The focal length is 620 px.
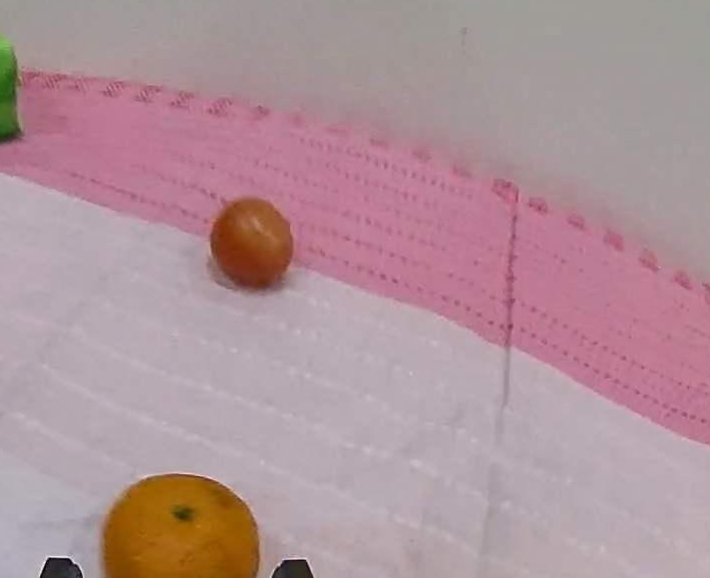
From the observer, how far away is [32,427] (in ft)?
0.527

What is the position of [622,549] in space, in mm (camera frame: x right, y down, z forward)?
(94, 77, 179)

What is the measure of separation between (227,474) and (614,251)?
0.274 meters

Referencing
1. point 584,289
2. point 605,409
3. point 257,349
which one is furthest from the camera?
point 584,289

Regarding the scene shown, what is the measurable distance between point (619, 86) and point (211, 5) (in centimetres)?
24.7

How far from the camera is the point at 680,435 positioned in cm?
23.3

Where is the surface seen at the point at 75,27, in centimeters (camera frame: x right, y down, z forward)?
(-18.2, -19.8, 38.6)

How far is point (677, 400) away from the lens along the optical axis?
9.92 inches

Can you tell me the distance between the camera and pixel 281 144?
1.142ft

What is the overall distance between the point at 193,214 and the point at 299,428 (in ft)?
0.418

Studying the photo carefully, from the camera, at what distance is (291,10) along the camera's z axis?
0.353m

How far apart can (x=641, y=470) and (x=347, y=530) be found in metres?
0.124

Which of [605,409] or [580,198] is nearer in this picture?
[605,409]

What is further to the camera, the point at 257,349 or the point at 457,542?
the point at 257,349

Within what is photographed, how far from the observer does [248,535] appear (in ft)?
0.416

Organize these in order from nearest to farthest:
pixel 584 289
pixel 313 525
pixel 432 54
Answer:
pixel 313 525, pixel 584 289, pixel 432 54

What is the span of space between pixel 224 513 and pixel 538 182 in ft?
0.995

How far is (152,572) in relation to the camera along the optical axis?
11.4 cm

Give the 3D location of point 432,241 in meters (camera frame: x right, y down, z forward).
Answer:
(0.038, -0.024, 0.298)

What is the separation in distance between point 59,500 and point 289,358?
0.092 m

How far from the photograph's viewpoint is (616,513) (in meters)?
0.191

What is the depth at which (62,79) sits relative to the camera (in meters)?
0.398

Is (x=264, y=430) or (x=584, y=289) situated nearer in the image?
(x=264, y=430)
